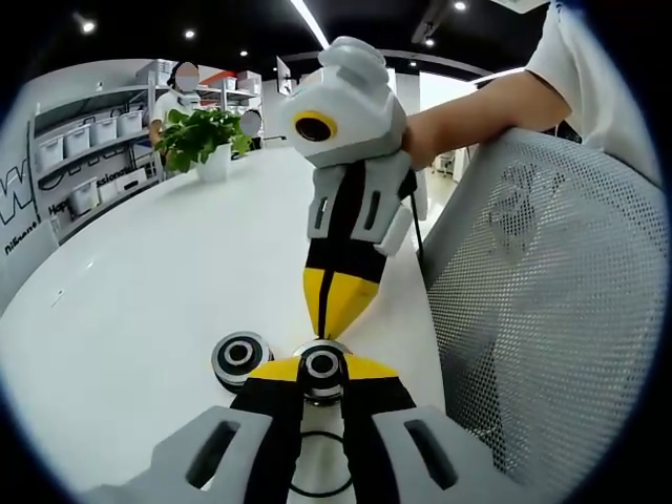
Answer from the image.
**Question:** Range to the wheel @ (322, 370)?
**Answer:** The scene depth at the wheel @ (322, 370) is 11.9cm.

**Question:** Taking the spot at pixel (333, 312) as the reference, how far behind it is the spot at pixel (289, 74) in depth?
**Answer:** The depth of the spot at pixel (289, 74) exceeds that of the spot at pixel (333, 312) by 146.4cm.

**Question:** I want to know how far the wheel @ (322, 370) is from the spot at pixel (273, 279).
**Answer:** The distance of the wheel @ (322, 370) from the spot at pixel (273, 279) is about 12.4cm.

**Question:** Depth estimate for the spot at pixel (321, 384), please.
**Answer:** The spot at pixel (321, 384) sits 11.1cm from the camera.

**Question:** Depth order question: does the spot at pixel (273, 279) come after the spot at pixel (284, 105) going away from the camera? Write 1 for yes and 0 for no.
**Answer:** 1

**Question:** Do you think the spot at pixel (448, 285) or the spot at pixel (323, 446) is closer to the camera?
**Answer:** Between the spot at pixel (448, 285) and the spot at pixel (323, 446), the one more in the foreground is the spot at pixel (323, 446).

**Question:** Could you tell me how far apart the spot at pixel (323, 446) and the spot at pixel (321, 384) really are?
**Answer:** The spot at pixel (321, 384) lies at a distance from the spot at pixel (323, 446) of about 4.0cm.

